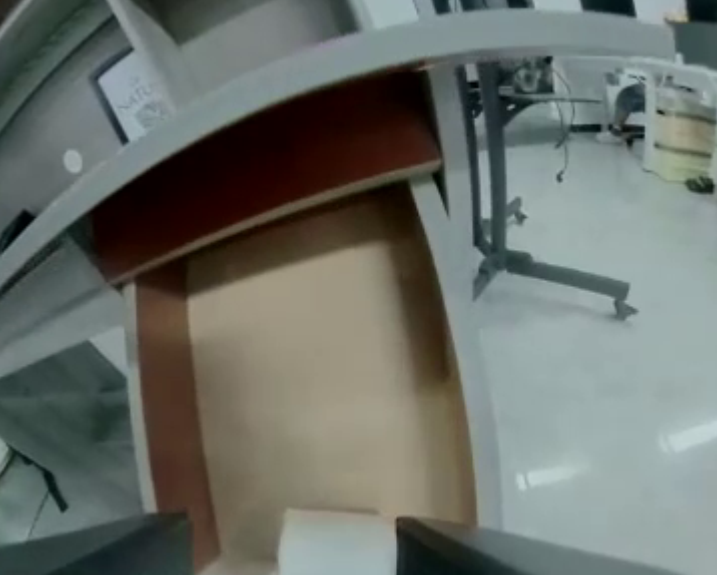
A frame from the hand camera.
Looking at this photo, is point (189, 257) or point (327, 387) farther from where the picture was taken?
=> point (189, 257)
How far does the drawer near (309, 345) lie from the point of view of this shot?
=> 19.3 cm
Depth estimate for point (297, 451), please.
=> 17.2 cm
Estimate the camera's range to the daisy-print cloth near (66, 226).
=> no daisy-print cloth visible
